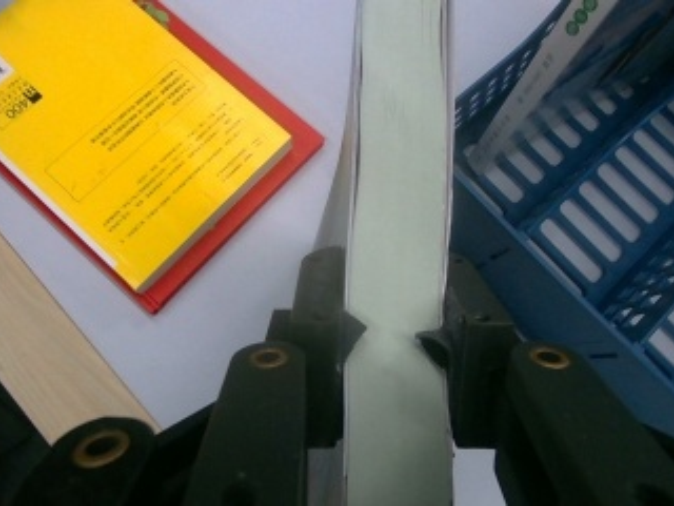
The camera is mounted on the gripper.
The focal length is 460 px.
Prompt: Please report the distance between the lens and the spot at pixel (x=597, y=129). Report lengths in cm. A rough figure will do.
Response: 37

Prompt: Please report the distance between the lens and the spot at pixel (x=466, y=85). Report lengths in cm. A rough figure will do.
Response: 37

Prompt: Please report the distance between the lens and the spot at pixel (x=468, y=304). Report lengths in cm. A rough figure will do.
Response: 8

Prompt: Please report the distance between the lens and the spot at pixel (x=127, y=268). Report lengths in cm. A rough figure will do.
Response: 29

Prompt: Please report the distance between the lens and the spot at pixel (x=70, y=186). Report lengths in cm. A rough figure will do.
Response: 30

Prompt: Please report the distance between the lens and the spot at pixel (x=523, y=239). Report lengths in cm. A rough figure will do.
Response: 25

